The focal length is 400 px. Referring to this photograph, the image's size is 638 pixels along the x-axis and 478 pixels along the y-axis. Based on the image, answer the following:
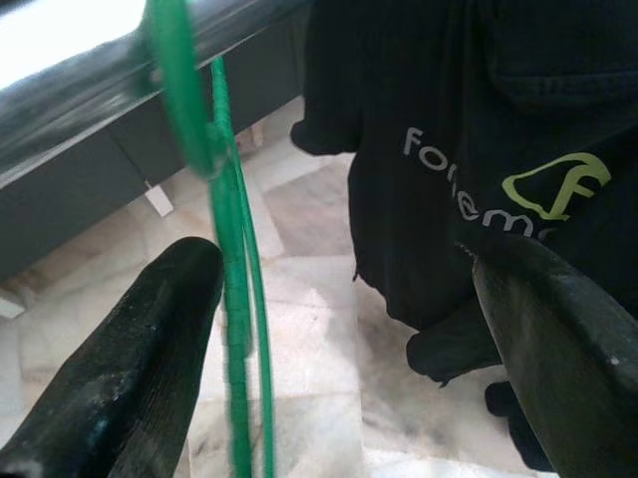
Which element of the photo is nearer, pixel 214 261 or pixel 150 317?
pixel 150 317

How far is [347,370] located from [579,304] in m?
0.753

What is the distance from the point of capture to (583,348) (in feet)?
0.200

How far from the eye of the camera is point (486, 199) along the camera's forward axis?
287 millimetres

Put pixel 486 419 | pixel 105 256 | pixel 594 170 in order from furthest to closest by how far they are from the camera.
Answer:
pixel 105 256
pixel 486 419
pixel 594 170

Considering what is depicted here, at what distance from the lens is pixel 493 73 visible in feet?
0.682

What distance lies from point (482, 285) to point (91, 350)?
0.084m

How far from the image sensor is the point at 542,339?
72 mm

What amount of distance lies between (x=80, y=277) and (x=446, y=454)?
2.764 feet

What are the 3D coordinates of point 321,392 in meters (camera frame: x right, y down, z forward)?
(0.004, 0.287, 0.759)

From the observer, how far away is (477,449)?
2.308ft

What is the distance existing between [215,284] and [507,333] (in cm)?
6.5

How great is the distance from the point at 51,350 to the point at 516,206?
0.923 meters

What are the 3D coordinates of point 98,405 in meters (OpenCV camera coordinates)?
(-0.030, 0.022, 0.054)

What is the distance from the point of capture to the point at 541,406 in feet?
0.248

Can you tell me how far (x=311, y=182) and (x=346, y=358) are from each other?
1.450ft

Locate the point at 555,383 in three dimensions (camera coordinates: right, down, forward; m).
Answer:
(0.041, 0.025, 0.069)

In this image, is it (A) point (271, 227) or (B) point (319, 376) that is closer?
(B) point (319, 376)

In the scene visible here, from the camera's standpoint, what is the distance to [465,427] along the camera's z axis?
72.1 cm

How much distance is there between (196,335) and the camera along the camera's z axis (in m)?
0.077

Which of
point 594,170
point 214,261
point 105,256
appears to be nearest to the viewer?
point 214,261

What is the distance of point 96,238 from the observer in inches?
37.18

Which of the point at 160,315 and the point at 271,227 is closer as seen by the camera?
the point at 160,315
